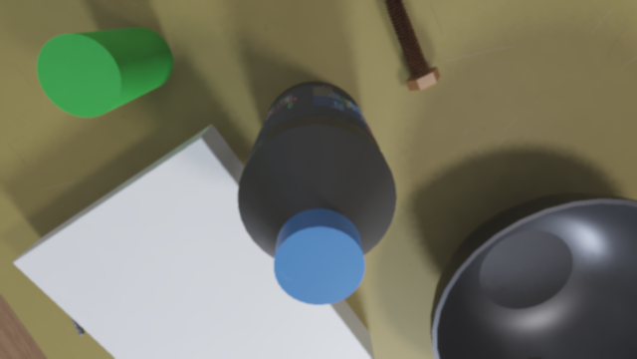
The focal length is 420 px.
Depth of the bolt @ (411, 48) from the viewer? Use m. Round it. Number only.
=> 0.26
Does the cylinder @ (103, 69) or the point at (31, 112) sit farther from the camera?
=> point at (31, 112)
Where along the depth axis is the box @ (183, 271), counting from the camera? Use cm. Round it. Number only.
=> 29
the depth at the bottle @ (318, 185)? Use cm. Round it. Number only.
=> 15
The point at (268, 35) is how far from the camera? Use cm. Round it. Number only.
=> 27
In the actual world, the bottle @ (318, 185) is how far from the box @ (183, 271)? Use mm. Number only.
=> 178
